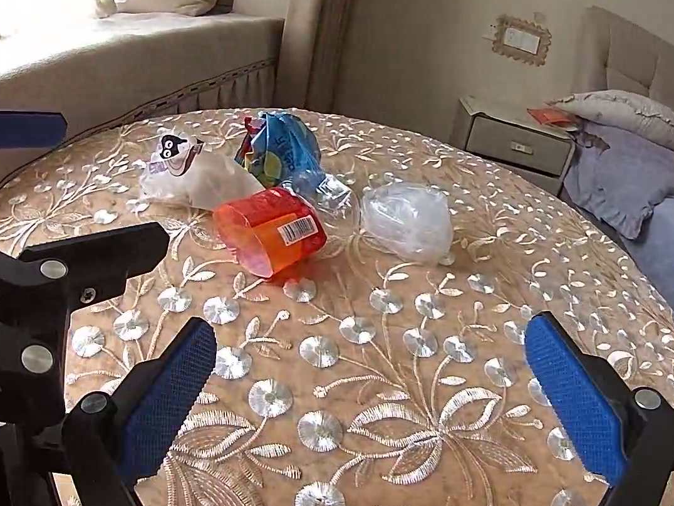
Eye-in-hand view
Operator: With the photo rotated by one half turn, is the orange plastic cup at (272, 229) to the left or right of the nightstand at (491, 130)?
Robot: right
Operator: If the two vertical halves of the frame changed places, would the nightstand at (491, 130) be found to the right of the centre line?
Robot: no
